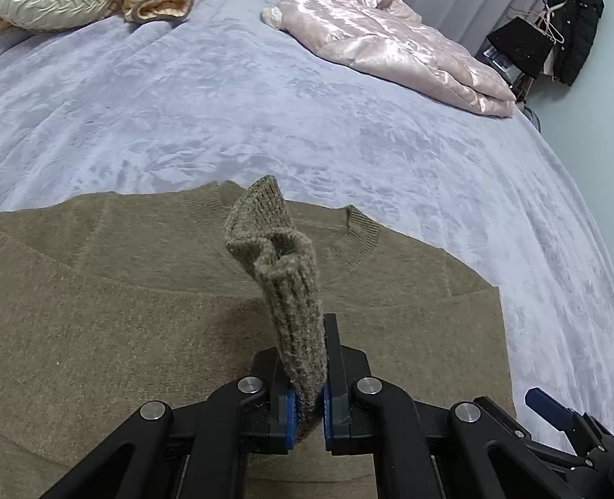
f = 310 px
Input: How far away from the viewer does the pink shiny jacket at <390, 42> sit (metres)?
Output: 0.515m
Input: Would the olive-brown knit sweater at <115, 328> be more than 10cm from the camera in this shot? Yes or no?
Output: yes
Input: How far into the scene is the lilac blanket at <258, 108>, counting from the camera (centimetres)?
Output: 36.3cm
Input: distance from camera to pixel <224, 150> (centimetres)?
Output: 31.2cm
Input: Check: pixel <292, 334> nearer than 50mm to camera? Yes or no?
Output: no
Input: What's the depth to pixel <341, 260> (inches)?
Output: 10.8in
